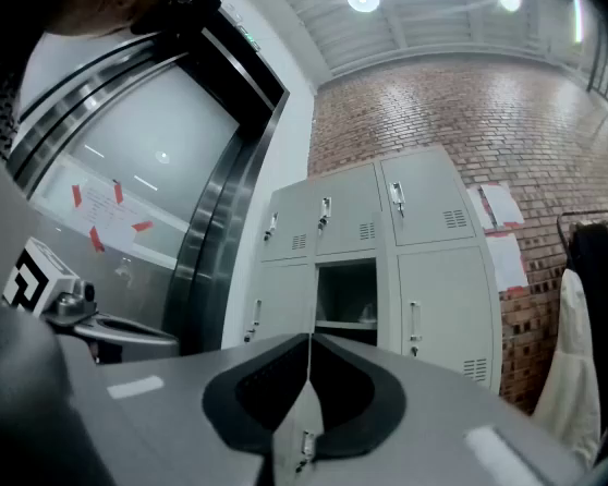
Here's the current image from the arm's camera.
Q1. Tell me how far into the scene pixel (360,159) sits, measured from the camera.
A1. Approximately 47.9 inches.

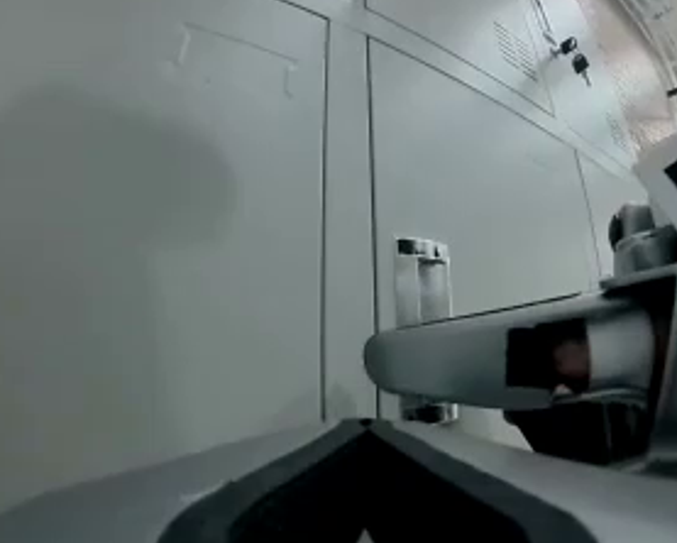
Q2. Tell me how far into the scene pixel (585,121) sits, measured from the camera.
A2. Approximately 16.0 inches.

